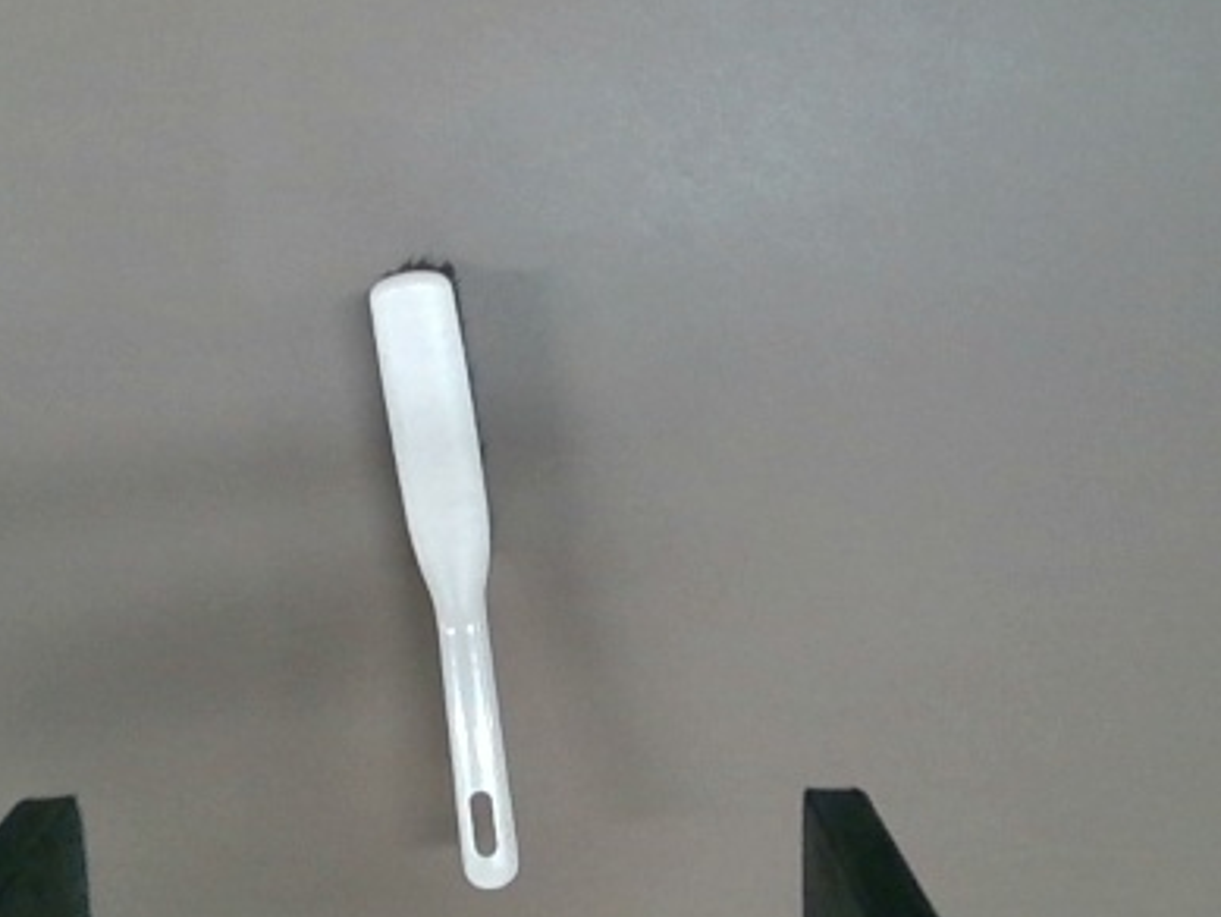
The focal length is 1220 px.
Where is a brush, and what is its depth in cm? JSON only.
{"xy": [415, 318], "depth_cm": 54.1}
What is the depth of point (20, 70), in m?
0.588
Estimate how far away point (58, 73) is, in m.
0.588
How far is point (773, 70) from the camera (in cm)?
58.0
